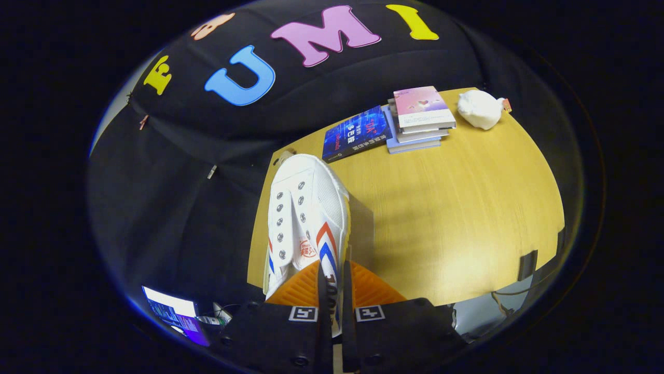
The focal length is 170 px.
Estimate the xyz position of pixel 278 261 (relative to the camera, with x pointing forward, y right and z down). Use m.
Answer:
(0.133, -0.051, 0.068)

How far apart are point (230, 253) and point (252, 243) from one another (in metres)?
0.35

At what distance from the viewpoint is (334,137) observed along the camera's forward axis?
2.031 feet

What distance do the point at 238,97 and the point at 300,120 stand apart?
0.35 metres

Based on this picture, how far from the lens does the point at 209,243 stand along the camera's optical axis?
758 mm

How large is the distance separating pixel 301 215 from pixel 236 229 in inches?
39.90

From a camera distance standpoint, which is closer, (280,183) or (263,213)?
(280,183)

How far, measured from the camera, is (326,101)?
67.4 centimetres

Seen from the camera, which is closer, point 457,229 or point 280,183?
point 280,183

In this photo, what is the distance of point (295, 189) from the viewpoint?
17.4 cm

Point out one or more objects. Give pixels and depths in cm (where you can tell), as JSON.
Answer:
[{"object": "lit screen", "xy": [174, 311]}, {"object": "blue book", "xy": [355, 133], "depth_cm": 54.9}, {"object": "white canvas shoe", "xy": [303, 213]}, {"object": "wooden table", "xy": [456, 208], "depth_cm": 33.2}]

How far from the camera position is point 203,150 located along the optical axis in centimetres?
79.5

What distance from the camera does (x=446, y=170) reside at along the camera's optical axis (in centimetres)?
38.7

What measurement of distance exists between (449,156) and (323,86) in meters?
0.59

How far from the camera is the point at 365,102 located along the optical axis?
68.2cm

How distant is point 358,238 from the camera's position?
0.33 metres

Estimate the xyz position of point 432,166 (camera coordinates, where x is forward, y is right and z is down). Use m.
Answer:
(0.414, 0.267, -0.087)

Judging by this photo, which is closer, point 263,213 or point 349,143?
point 349,143
